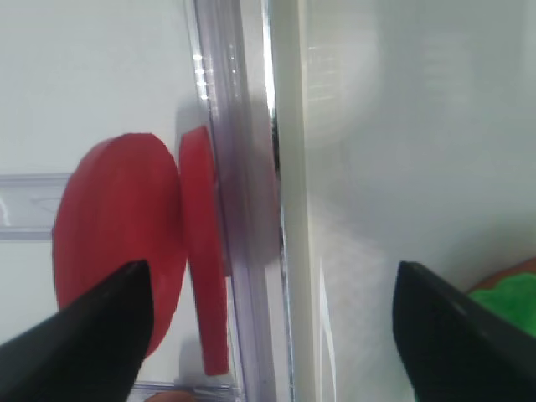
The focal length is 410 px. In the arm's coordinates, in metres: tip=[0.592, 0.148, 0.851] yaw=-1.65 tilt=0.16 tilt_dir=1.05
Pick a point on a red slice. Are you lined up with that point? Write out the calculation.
Red slice: at (196, 161)
Spot straight below the gripper: (291, 200)
Error right in the image: about -0.023 m
Error up in the image: about 0.033 m
Image right, in the arm's axes = (cos(yaw), sin(yaw)) = (cos(-1.65), sin(-1.65)) = (-0.079, -0.997)
Image up, in the arm's axes = (-sin(yaw), cos(yaw)) = (0.997, -0.079)
Move = error right * image right + error up * image up = -0.023 * (-0.079, -0.997) + 0.033 * (0.997, -0.079) = (0.035, 0.020) m
New position = tip + move = (0.592, 0.148) + (0.035, 0.020) = (0.627, 0.168) m
Distance to move = sqrt(0.035^2 + 0.020^2) = 0.040 m
Lined up (within 0.02 m)? 0.040 >= 0.02, so no
